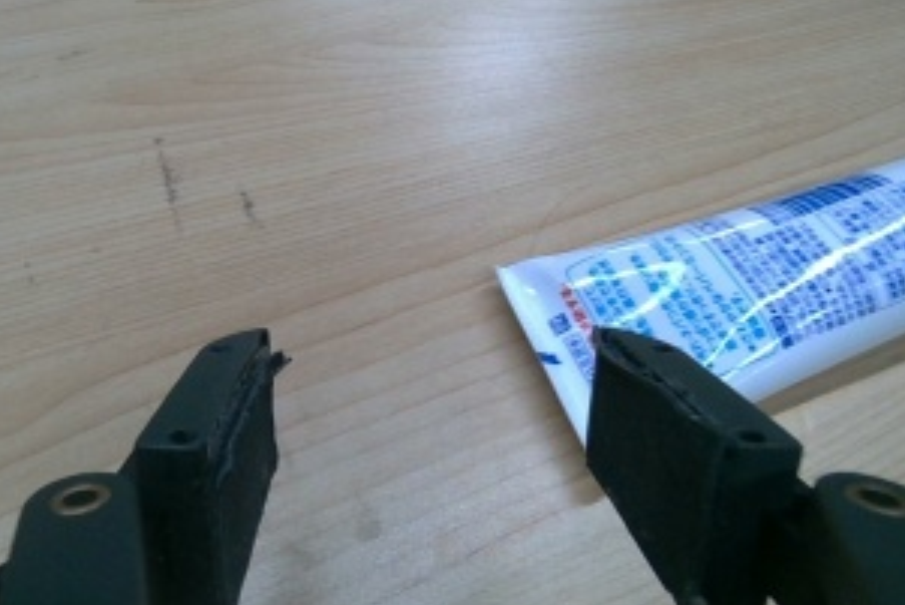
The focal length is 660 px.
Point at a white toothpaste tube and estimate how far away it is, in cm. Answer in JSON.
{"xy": [777, 287], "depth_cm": 15.1}
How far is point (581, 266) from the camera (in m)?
0.17
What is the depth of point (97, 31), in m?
0.24
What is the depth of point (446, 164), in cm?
20.7
